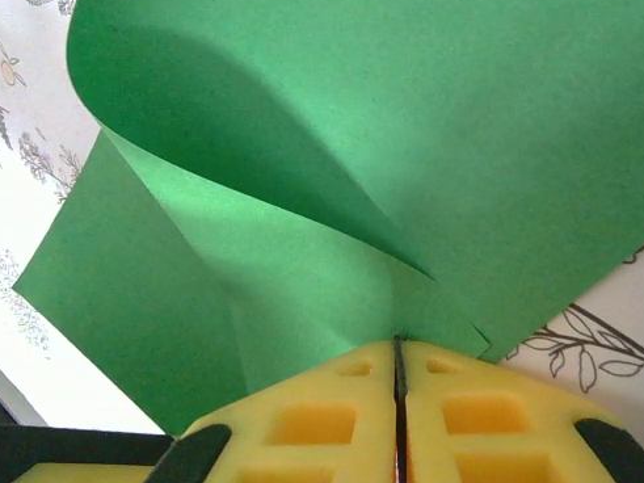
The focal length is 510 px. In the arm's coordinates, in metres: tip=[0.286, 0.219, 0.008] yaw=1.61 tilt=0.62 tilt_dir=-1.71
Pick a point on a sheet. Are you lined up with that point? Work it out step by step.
Sheet: at (468, 78)
Where the gripper would land, going straight down: (401, 363)
Offset right in the image ≈ 0.013 m
Offset up in the image ≈ 0.053 m
Image right, in the arm's axes = (cos(yaw), sin(yaw)) = (cos(1.61), sin(1.61)) = (-0.039, 0.999)
Image up, in the arm's axes = (-sin(yaw), cos(yaw)) = (-0.999, -0.039)
Move = offset right × image right + offset up × image up = 0.013 × (-0.039, 0.999) + 0.053 × (-0.999, -0.039) = (-0.053, 0.011) m
Goal = tip + move = (0.286, 0.219) + (-0.053, 0.011) = (0.233, 0.230) m
Length of the move = √((-0.053)² + 0.011²) = 0.054 m
Lined up (within 0.02 m)? 0.054 ≥ 0.02, so no
